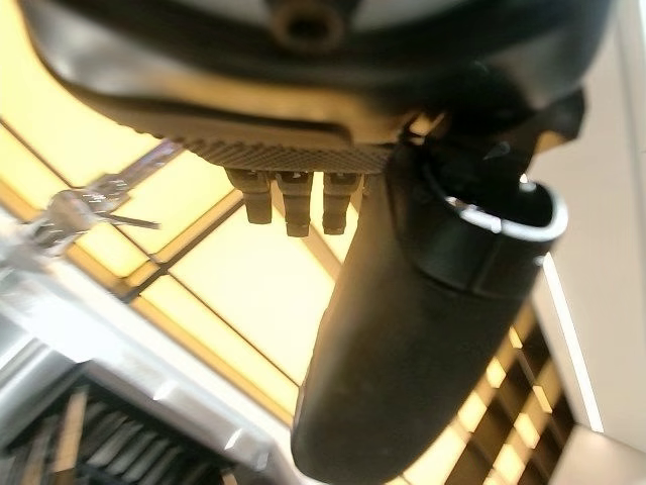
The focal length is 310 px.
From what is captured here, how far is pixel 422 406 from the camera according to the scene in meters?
0.081

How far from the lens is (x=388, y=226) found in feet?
0.201

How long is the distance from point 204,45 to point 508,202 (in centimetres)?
5.8

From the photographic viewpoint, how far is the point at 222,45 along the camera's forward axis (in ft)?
0.155

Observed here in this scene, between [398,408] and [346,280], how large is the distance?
0.039 m

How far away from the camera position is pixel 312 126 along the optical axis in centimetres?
6.0

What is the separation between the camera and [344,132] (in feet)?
0.199

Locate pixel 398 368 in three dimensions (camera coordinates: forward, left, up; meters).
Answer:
(0.073, -0.014, -0.026)

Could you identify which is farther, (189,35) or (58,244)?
(58,244)

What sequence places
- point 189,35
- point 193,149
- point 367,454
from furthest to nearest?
point 367,454
point 193,149
point 189,35

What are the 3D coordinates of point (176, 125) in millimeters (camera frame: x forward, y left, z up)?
(61, 32, 26)

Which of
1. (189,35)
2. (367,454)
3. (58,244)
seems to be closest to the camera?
(189,35)

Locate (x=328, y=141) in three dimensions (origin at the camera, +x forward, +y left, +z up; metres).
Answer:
(0.064, 0.002, 0.024)

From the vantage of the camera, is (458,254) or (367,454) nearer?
(458,254)

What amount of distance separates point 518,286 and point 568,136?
0.104ft

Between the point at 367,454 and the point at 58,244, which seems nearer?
the point at 367,454

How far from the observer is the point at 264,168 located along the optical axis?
0.082m

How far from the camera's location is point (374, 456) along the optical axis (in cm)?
10.0

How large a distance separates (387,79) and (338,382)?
0.073 metres

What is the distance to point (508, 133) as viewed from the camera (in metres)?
0.054

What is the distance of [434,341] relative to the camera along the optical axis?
65 millimetres

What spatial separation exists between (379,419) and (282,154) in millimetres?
76
